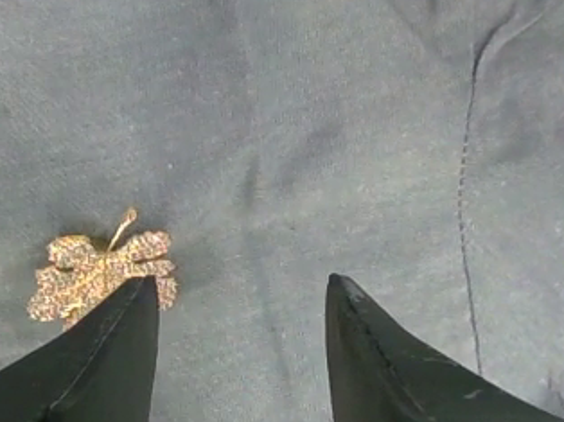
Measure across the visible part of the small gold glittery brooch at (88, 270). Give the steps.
True size ≈ 3.5 cm
Edges: (36, 281), (163, 255)
Size in the image = sqrt((163 - 36)^2 + (281 - 255)^2) = 130 px
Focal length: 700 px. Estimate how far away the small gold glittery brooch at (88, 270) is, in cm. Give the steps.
Depth = focal length * true size / size in the image = 700 * 3.5 / 130 = 18.8 cm
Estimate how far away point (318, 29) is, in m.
0.19
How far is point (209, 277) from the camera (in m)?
0.20
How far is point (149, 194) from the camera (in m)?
0.19
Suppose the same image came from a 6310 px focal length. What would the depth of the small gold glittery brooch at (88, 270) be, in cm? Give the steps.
Depth = focal length * true size / size in the image = 6310 * 3.5 / 130 = 169.9 cm
